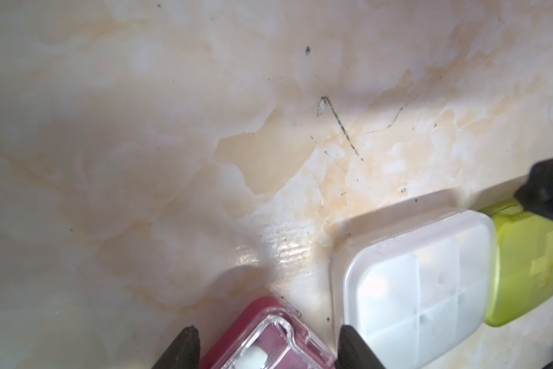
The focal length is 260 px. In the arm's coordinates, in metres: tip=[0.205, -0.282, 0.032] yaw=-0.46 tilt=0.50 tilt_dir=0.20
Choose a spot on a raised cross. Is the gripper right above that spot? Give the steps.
Raised cross: pixel (545, 260)
Going straight down, the gripper lands at: (255, 333)
Gap right in the image ≈ 0.195 m
Gap up in the image ≈ 0.001 m
Image right, in the arm's axes = (cos(yaw), sin(yaw)) = (cos(-0.46), sin(-0.46)) = (0.896, -0.444)
Image up, in the arm's axes = (-sin(yaw), cos(yaw)) = (0.444, 0.896)
Move = gap right × image right + gap up × image up = 0.195 × (0.896, -0.444) + 0.001 × (0.444, 0.896) = (0.175, -0.086) m
Goal = tip + move = (0.205, -0.282) + (0.175, -0.086) = (0.380, -0.368) m
Distance to move = √(0.175² + (-0.086)²) = 0.195 m
Lined up (within 0.02 m)? 0.195 ≥ 0.02, so no
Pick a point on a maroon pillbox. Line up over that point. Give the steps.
Maroon pillbox: pixel (236, 327)
Going straight down, the gripper lands at: (255, 333)
Gap right in the image ≈ -0.005 m
Gap up in the image ≈ -0.001 m
Image right, in the arm's axes = (cos(yaw), sin(yaw)) = (cos(-0.46), sin(-0.46)) = (0.896, -0.444)
Image up, in the arm's axes = (-sin(yaw), cos(yaw)) = (0.444, 0.896)
Move = gap right × image right + gap up × image up = -0.005 × (0.896, -0.444) + (-0.001) × (0.444, 0.896) = (-0.005, 0.001) m
Goal = tip + move = (0.205, -0.282) + (-0.005, 0.001) = (0.200, -0.281) m
Distance to move = √((-0.005)² + 0.001²) = 0.005 m
Lined up before the move (within 0.02 m)? 0.005 < 0.02, so yes
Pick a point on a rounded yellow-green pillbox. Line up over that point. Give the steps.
Rounded yellow-green pillbox: pixel (520, 282)
Going straight down, the gripper lands at: (255, 333)
Gap right in the image ≈ 0.169 m
Gap up in the image ≈ -0.009 m, ignoring height (the point only appears above the landing spot because of the viewpoint)
Image right, in the arm's axes = (cos(yaw), sin(yaw)) = (cos(-0.46), sin(-0.46)) = (0.896, -0.444)
Image up, in the arm's axes = (-sin(yaw), cos(yaw)) = (0.444, 0.896)
Move = gap right × image right + gap up × image up = 0.169 × (0.896, -0.444) + (-0.009) × (0.444, 0.896) = (0.147, -0.083) m
Goal = tip + move = (0.205, -0.282) + (0.147, -0.083) = (0.352, -0.365) m
Distance to move = √(0.147² + (-0.083)²) = 0.169 m
Lined up before the move (within 0.02 m)? 0.169 ≥ 0.02, so no
